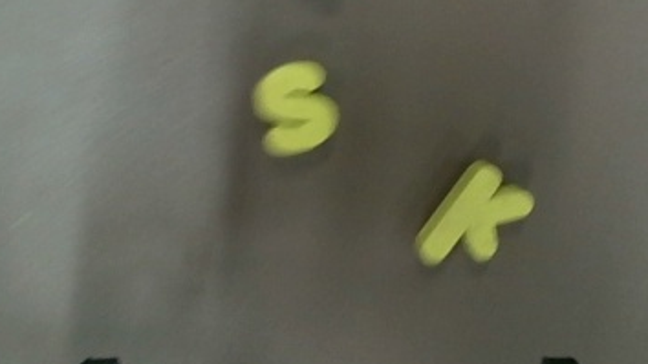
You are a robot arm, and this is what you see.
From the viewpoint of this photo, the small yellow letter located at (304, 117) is 8 inches away.
